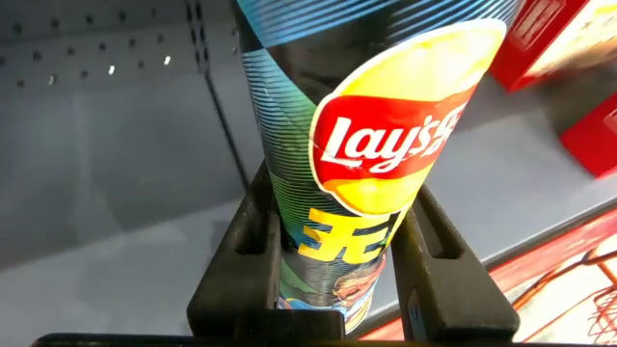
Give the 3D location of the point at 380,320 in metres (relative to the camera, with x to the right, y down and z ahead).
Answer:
(0.053, 0.101, 0.228)

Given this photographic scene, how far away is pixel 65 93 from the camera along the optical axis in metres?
0.298

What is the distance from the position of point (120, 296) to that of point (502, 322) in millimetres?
228

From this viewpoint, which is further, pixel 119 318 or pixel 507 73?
pixel 507 73

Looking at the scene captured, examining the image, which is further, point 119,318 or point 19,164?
point 19,164

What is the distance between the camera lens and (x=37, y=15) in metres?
0.244

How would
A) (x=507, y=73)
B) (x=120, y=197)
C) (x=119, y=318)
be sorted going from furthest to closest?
1. (x=507, y=73)
2. (x=120, y=197)
3. (x=119, y=318)

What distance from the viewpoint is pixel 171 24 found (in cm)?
29.1

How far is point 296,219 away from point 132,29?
0.935 feet

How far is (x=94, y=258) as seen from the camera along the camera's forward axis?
22.7cm

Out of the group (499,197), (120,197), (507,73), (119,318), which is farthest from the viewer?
(507,73)

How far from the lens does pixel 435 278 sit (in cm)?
7.5

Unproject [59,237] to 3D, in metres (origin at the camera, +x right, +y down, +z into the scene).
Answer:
(-0.177, 0.043, 0.232)

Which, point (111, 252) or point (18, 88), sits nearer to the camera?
point (111, 252)

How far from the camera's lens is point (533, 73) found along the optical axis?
1.186 ft

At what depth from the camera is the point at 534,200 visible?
0.307 m

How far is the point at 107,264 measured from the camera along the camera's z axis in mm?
226

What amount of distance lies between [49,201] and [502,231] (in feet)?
1.215

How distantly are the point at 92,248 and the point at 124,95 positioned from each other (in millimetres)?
151

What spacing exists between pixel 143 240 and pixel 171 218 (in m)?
0.025

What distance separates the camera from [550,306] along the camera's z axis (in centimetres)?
108.9

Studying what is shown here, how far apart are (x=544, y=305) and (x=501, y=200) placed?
42.66 inches

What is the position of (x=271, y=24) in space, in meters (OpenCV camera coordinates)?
(-0.005, -0.023, 0.048)
